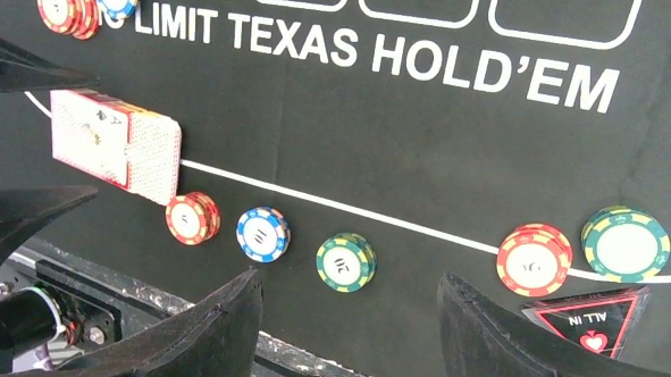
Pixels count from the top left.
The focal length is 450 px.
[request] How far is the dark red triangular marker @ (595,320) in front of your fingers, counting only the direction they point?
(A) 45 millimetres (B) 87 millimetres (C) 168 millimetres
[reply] (A) 45 millimetres
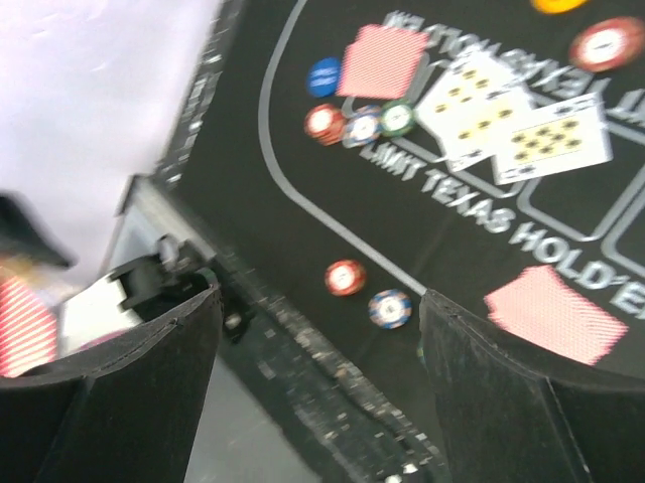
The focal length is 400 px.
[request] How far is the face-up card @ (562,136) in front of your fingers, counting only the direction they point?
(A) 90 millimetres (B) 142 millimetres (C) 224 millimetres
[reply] (C) 224 millimetres
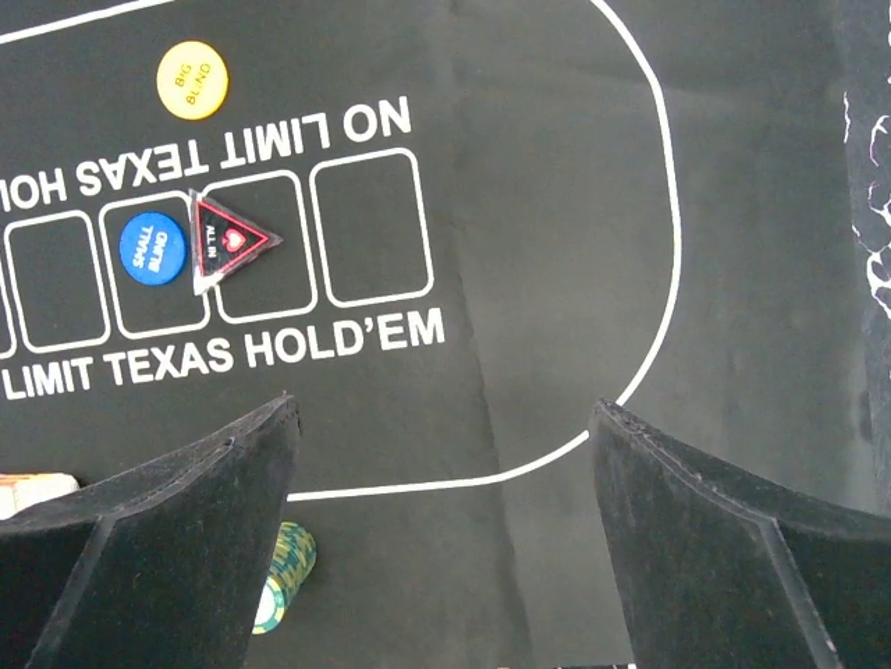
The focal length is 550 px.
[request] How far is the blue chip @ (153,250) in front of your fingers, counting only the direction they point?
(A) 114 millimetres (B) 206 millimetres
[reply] (B) 206 millimetres
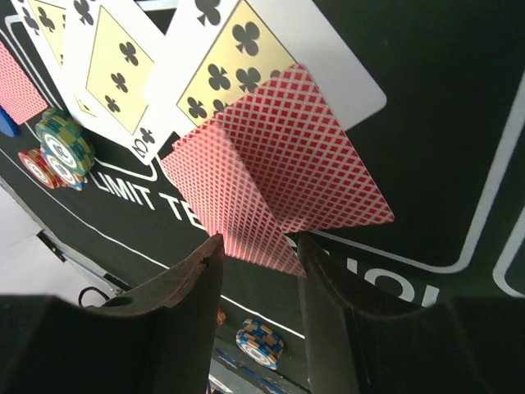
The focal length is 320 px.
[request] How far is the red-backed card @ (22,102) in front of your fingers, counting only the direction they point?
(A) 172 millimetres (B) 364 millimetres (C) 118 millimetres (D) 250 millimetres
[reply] (C) 118 millimetres
